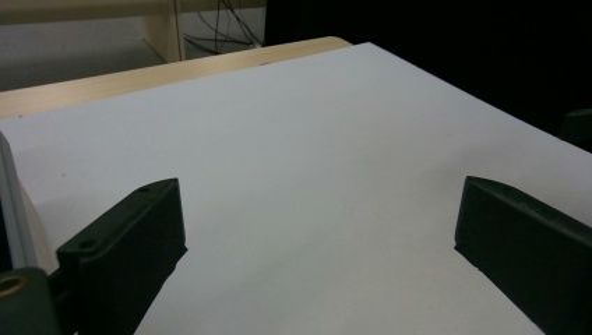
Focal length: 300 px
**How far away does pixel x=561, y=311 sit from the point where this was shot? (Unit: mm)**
About 64 mm

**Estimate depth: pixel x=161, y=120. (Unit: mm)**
About 371 mm

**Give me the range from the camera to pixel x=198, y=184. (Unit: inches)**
About 12.1 in

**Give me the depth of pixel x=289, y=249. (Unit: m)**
About 0.270 m

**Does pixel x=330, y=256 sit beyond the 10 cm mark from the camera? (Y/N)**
Y

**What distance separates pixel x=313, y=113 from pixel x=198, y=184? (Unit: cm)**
About 20.0 cm

